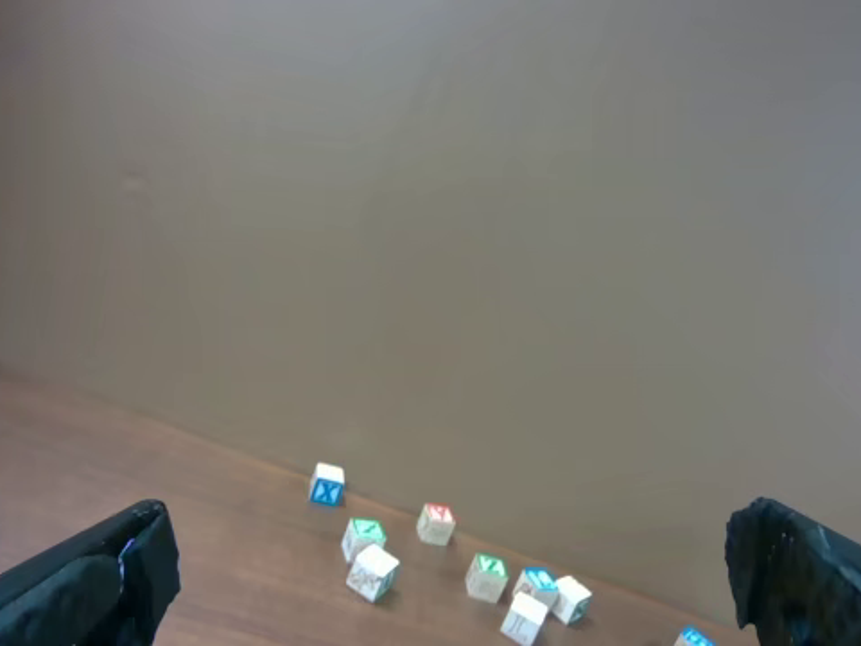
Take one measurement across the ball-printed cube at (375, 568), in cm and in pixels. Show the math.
Actual span ≈ 3.8 cm
Opposite edges: (359, 591), (386, 554)
Span in the image = √((386 - 359)² + (591 - 554)²) = 46 px
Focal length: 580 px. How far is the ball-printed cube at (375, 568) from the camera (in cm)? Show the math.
Distance = focal length · actual span / span in the image = 580 · 3.8 / 46 = 47.9 cm
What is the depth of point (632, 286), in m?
0.615
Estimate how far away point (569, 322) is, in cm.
62.1
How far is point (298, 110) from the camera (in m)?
0.578
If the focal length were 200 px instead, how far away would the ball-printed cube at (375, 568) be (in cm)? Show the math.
Distance = focal length · actual span / span in the image = 200 · 3.8 / 46 = 16.5 cm
